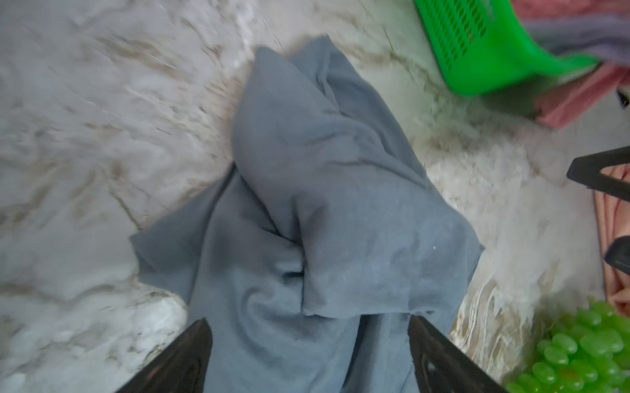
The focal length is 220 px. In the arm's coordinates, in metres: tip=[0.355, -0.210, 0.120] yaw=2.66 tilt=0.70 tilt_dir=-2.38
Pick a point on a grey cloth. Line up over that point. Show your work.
Grey cloth: pixel (272, 269)
Where the gripper would land: (282, 297)
Error right in the picture ~ -0.008 m
Error up in the picture ~ 0.020 m
Picture right, in the arm's axes = (cos(yaw), sin(yaw)) = (cos(2.66), sin(2.66)) = (-0.886, 0.463)
Picture up, in the arm's axes = (-sin(yaw), cos(yaw)) = (-0.463, -0.886)
Move = error right * picture right + error up * picture up = -0.008 * (-0.886, 0.463) + 0.020 * (-0.463, -0.886) = (-0.002, -0.021) m
Target = tip + move = (0.355, -0.210) + (-0.002, -0.021) = (0.353, -0.231) m
Length of the move = sqrt((-0.002)**2 + (-0.021)**2) = 0.021 m
Lined up to begin with (within 0.02 m)? 0.021 >= 0.02, so no
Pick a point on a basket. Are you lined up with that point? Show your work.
Basket: pixel (489, 55)
Where the gripper would land: (282, 297)
Error right in the picture ~ 0.199 m
Error up in the picture ~ 0.212 m
Picture right, in the arm's axes = (cos(yaw), sin(yaw)) = (cos(2.66), sin(2.66)) = (-0.886, 0.463)
Picture up, in the arm's axes = (-sin(yaw), cos(yaw)) = (-0.463, -0.886)
Move = error right * picture right + error up * picture up = 0.199 * (-0.886, 0.463) + 0.212 * (-0.463, -0.886) = (-0.274, -0.096) m
Target = tip + move = (0.355, -0.210) + (-0.274, -0.096) = (0.081, -0.306) m
Length of the move = sqrt((-0.274)**2 + (-0.096)**2) = 0.290 m
Lined up (within 0.02 m)? 0.290 >= 0.02, so no
